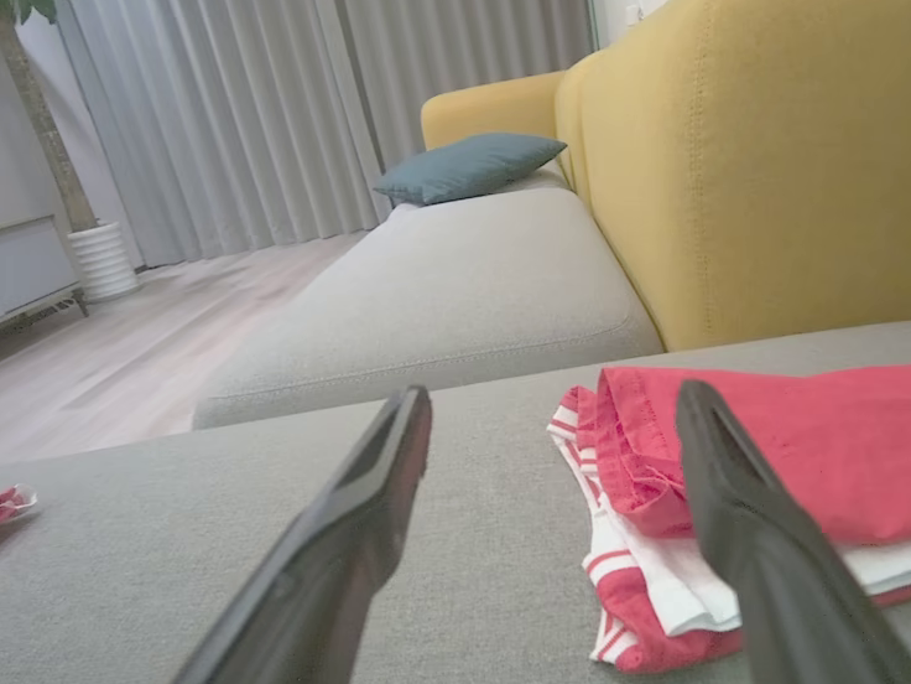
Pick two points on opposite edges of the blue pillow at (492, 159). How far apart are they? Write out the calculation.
True span ≈ 54.3 cm
Endpoints: (386, 195), (554, 139)
Span in the image = √((554 - 386)² + (195 - 139)²) = 177 px
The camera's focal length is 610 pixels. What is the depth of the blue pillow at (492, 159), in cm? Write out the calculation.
Depth = focal length · true span / span in the image = 610 · 54.3 / 177 = 187.1 cm
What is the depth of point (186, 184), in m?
3.72
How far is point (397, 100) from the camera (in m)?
3.60
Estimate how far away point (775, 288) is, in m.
0.59
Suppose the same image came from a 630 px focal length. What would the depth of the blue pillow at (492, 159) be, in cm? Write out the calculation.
Depth = focal length · true span / span in the image = 630 · 54.3 / 177 = 193.3 cm
